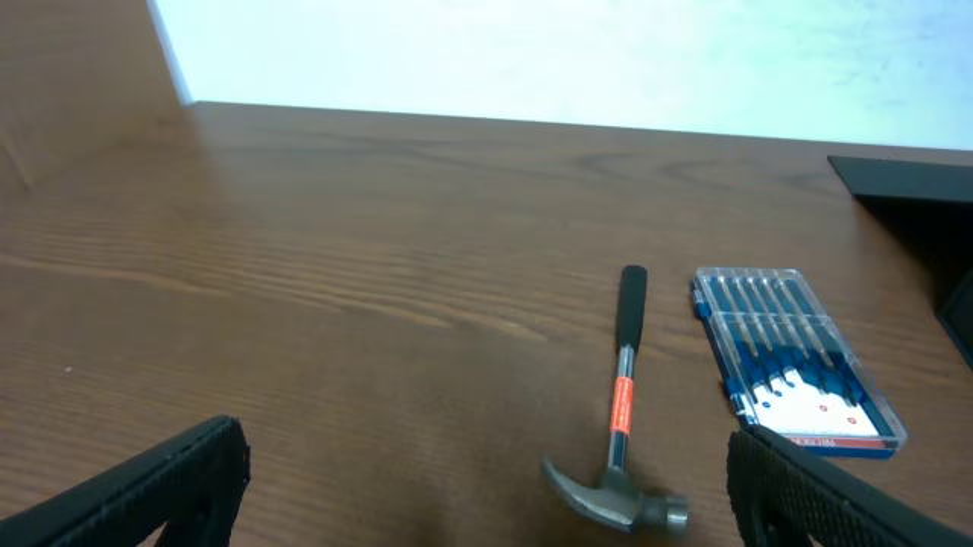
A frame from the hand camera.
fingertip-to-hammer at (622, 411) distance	7 inches
